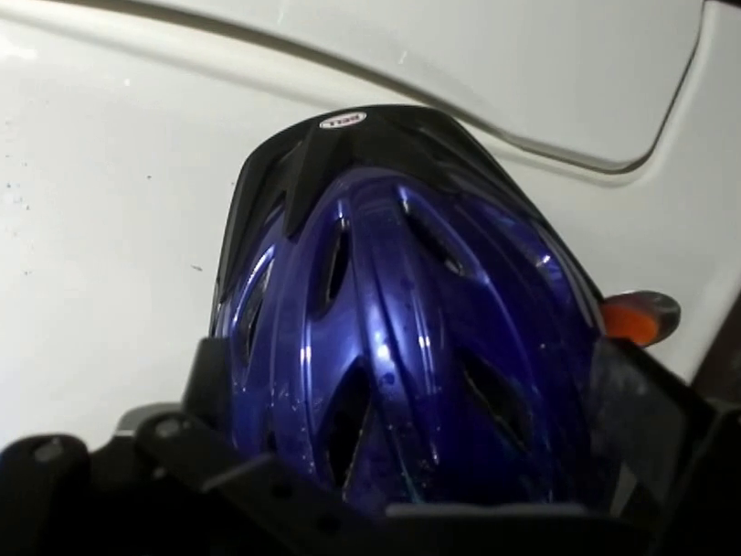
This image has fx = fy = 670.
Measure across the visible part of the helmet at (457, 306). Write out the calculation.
Real span ≈ 19.1 cm
Opposite edges: (213, 313), (598, 302)
Span in pixels = √((598 - 213)² + (313 - 302)²) = 385 px
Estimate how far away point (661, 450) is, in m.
0.132
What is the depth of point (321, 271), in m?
0.303
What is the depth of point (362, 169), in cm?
33.5
